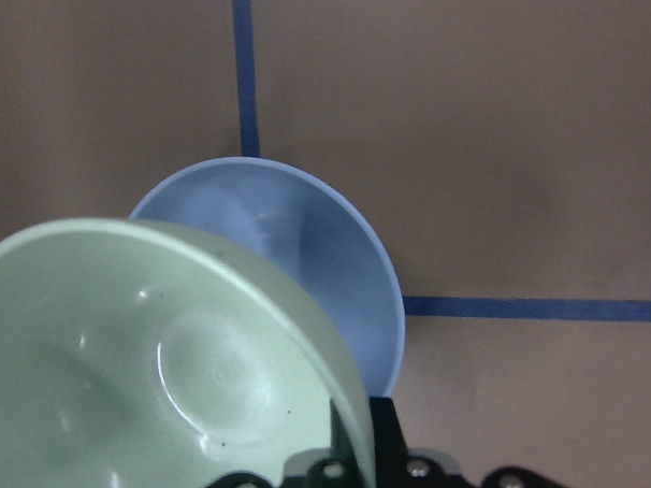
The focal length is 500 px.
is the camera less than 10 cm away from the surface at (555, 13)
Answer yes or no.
No
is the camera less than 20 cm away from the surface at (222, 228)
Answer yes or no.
No
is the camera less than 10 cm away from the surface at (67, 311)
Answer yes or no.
No
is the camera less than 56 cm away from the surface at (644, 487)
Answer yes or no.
Yes
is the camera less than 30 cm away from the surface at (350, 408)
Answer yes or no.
Yes
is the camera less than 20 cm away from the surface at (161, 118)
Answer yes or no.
No
